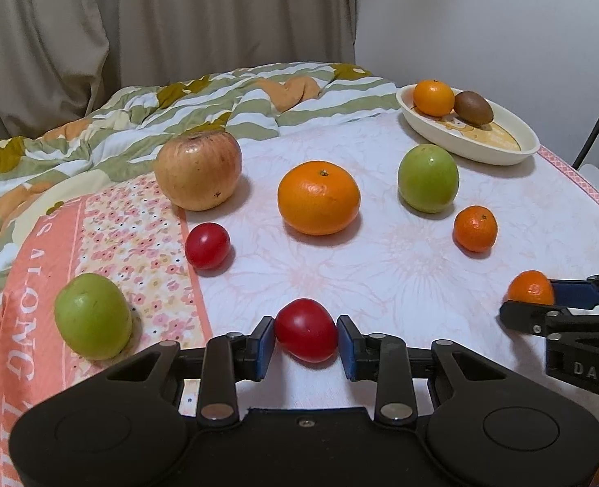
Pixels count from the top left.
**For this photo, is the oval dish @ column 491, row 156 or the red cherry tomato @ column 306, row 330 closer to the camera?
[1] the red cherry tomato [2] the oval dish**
1

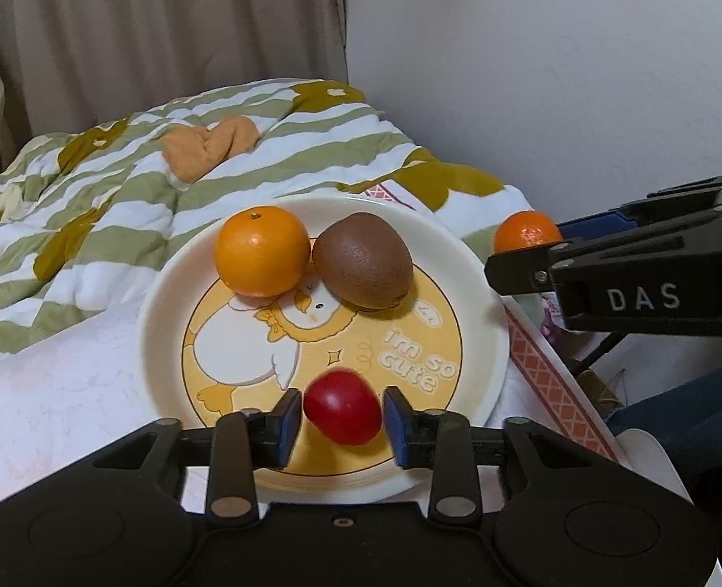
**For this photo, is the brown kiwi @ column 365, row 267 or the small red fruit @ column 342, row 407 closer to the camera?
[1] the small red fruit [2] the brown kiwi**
1

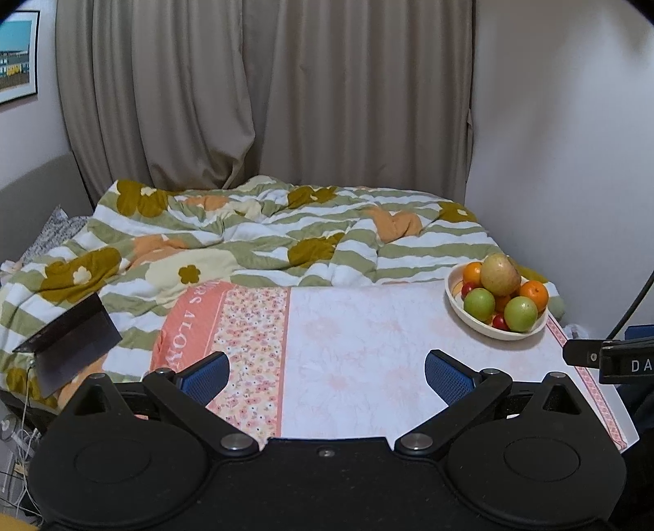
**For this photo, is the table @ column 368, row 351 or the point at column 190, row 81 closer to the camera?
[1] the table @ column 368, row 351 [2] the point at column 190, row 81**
1

